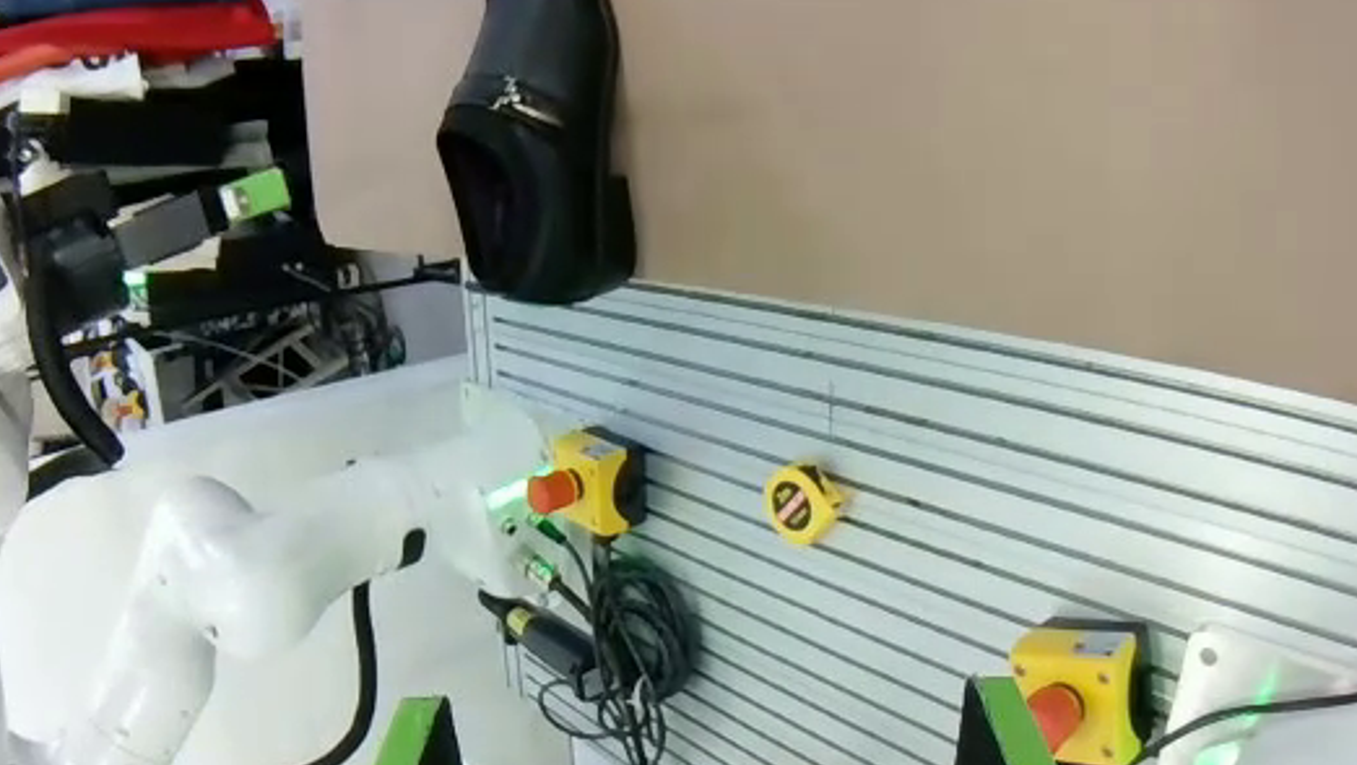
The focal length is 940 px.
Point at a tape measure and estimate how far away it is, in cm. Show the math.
Position in the image: (801, 498)
Endpoints: (774, 476), (827, 530)
Size in the image = √((827 − 774)² + (530 − 476)²) = 76 px
Real size ≈ 5.8 cm
Distance from the camera = focal length × real size / size in the image = 940 × 5.8 / 76 = 71.7 cm
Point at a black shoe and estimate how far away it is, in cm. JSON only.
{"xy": [542, 199], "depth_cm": 53.9}
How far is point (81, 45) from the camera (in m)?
1.325
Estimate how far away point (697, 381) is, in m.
0.790
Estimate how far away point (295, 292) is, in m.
2.711
